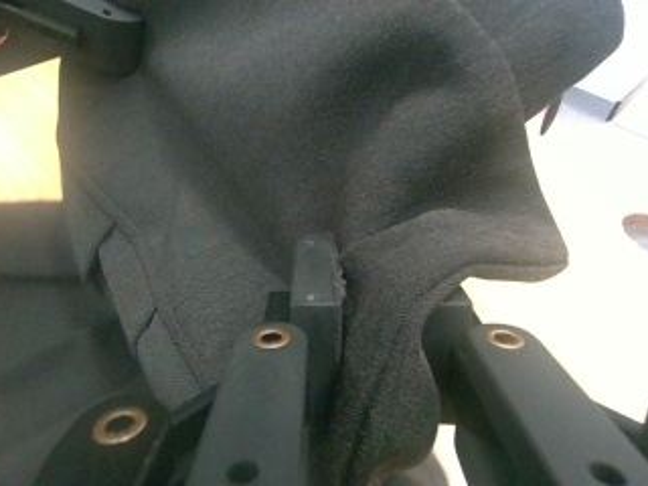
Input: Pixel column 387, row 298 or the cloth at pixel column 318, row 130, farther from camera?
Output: The cloth at pixel column 318, row 130.
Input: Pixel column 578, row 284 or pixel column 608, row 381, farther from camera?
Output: Pixel column 578, row 284.
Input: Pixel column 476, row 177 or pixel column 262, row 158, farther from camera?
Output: Pixel column 262, row 158.
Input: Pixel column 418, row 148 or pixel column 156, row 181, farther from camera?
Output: Pixel column 156, row 181.
